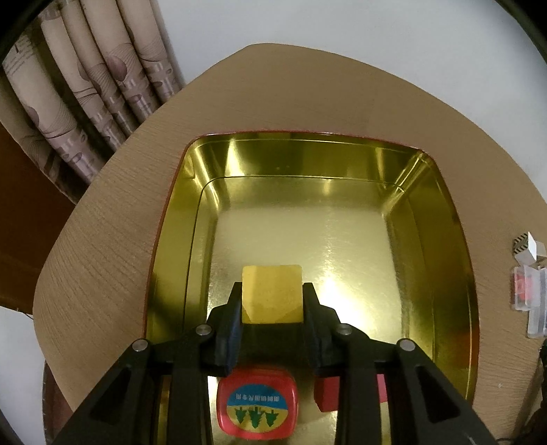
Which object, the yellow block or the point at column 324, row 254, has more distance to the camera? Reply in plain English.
I think the point at column 324, row 254.

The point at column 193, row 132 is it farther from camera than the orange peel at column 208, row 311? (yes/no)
No orange peel in view, so I can't say.

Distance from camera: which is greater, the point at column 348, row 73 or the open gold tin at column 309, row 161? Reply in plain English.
That's the point at column 348, row 73.

